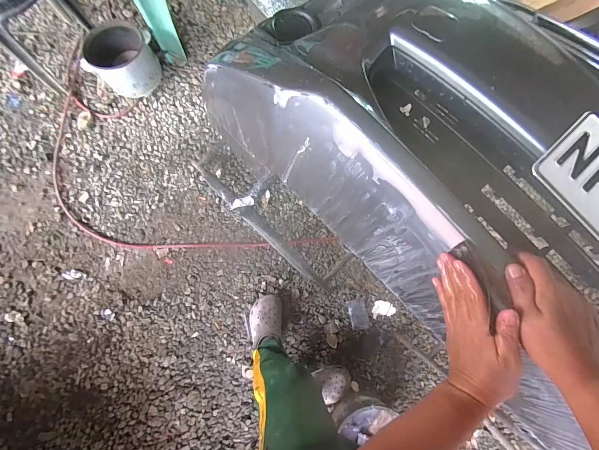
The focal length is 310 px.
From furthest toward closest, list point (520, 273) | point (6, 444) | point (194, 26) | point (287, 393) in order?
1. point (194, 26)
2. point (6, 444)
3. point (287, 393)
4. point (520, 273)

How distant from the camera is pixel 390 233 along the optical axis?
1.549ft

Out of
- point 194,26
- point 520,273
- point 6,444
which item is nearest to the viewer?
point 520,273

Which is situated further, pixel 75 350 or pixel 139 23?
pixel 139 23

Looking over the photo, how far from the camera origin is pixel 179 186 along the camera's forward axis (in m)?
1.319

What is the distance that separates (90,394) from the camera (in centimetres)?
112.3

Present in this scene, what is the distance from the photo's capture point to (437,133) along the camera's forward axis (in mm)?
485

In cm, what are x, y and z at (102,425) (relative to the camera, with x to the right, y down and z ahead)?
(-70.6, 71.6, 110.8)

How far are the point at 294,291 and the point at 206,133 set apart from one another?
0.776m

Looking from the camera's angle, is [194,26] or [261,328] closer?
[261,328]

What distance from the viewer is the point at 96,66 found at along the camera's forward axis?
1214 millimetres

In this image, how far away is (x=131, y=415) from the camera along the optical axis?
1118 mm

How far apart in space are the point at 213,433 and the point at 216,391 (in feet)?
0.468

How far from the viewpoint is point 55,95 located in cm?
138.1

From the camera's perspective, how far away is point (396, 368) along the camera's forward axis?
1.216m

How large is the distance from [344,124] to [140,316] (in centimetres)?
113.6

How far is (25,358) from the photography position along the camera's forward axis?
113.4 centimetres

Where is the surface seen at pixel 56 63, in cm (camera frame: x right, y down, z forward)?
(-112.4, -74.6, 142.8)

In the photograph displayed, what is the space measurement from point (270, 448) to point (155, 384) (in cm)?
80.8

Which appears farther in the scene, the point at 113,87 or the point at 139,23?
the point at 139,23

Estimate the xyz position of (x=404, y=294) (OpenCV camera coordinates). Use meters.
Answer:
(0.190, 0.125, 0.557)

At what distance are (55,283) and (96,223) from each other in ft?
0.883

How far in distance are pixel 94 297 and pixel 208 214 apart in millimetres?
535
